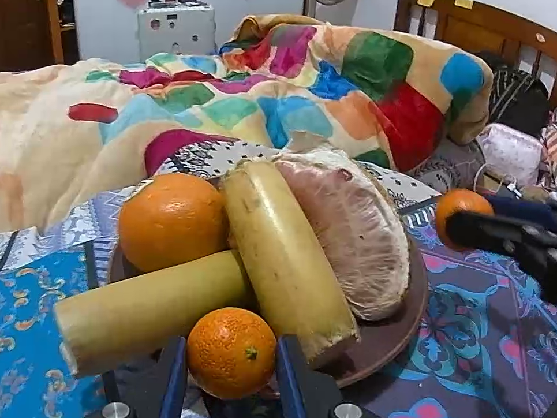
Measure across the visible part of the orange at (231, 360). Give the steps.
Actual size ≈ 3.2 cm
Edges: (231, 307), (231, 399)
Size in pixels = 399 - 307 = 92 px
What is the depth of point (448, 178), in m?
0.617
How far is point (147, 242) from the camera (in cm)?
18.7
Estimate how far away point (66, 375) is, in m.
0.170
